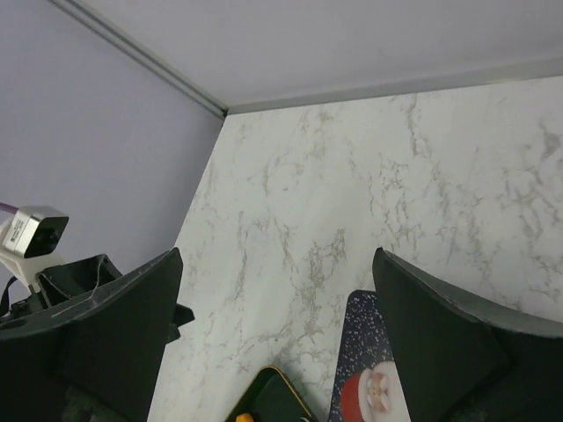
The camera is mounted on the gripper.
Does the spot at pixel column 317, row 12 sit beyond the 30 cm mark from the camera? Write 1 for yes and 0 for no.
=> 1
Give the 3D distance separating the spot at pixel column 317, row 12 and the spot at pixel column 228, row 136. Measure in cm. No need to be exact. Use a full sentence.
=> Between the spot at pixel column 317, row 12 and the spot at pixel column 228, row 136, the distance is 41 cm.
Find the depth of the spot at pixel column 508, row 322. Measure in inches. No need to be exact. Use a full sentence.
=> Along the camera's viewing axis, the spot at pixel column 508, row 322 is 3 in out.
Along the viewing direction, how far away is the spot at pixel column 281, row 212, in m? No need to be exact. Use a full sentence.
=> The z-distance from the camera to the spot at pixel column 281, row 212 is 0.59 m.
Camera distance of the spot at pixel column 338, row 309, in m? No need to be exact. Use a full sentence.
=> The z-distance from the camera to the spot at pixel column 338, row 309 is 0.46 m.
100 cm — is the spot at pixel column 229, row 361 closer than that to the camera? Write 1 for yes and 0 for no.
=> 1
